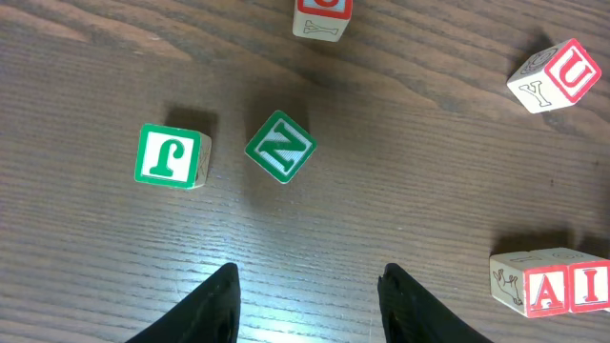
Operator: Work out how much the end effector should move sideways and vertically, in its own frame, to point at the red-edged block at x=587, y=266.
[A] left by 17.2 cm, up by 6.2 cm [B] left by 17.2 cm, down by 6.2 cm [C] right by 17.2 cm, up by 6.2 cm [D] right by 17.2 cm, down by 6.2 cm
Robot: [D] right by 17.2 cm, down by 6.2 cm
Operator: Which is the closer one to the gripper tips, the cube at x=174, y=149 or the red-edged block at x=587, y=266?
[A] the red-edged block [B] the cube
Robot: [B] the cube
